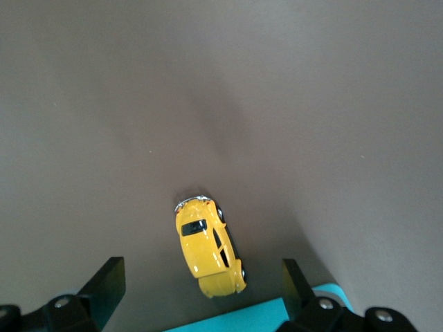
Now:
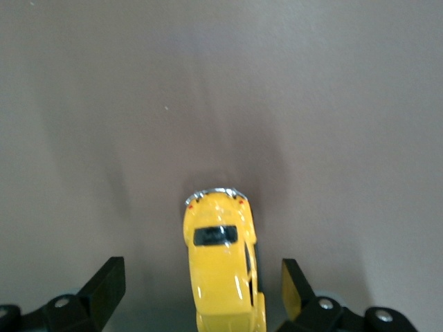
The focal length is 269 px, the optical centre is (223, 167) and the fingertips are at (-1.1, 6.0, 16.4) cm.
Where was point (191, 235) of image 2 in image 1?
[180, 230]
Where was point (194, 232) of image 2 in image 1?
[182, 227]
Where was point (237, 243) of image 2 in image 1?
[208, 230]
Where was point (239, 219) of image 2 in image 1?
[209, 214]
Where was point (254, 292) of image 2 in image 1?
[228, 258]
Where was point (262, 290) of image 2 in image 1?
[239, 257]
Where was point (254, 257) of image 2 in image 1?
[225, 236]
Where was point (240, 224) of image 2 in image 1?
[209, 217]
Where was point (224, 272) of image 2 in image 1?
[205, 249]
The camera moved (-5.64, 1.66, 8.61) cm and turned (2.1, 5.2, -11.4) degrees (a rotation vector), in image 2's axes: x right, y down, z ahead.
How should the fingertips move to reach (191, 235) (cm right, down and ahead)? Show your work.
Match in image 1: (180, 230)
Lens distortion: small
Corrected for the turn = (180, 230) rotated by (-2.1, -5.2, 11.4) degrees = (141, 229)
Disparity in x = 141 − 191 = -50 px
Pixels from centre = 141 − 223 = -82 px
Depth = (focal length × move right − pixels from centre × move ahead) / disparity = (269 × (-5.64) − (-82) × 8.61) / (-50) = (-1517.16 − (-706.02)) / (-50) = -811.14 / (-50) = 16.2 cm
Right of the camera = (x − centre x) × depth / focal length = (191 − 223) × 16.2 / 269 = -1.9 cm
Down from the camera = (y − centre y) × depth / focal length = (235 − 167) × 16.2 / 269 = 4.1 cm
From the fingertips = (right, down, depth) − fingertips = (-1.9, 4.1, 16.2) − (-1.1, 6.0, 16.4) = (-0.8, -1.9, -0.2) cm
Is that point where the fingertips would close? no
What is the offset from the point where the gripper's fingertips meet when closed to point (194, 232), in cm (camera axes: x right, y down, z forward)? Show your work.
Match in image 1: (182, 227)
Lens distortion: small
Corrected for the turn = (182, 227) rotated by (-2.1, -5.2, 11.4) degrees = (144, 227)
Disparity in x = 144 − 194 = -50 px
Pixels from centre = 144 − 223 = -79 px
Depth = (focal length × move right − pixels from centre × move ahead) / disparity = (269 × (-5.64) − (-79) × 8.61) / (-50) = (-1517.16 − (-680.19)) / (-50) = -836.97 / (-50) = 16.7 cm
Right of the camera = (x − centre x) × depth / focal length = (194 − 223) × 16.7 / 269 = -1.8 cm
Down from the camera = (y − centre y) × depth / focal length = (232 − 167) × 16.7 / 269 = 4.0 cm
From the fingertips = (right, down, depth) − fingertips = (-1.8, 4.0, 16.7) − (-1.1, 6.0, 16.4) = (-0.7, -2.0, 0.3) cm
Is that point where the fingertips would close? no
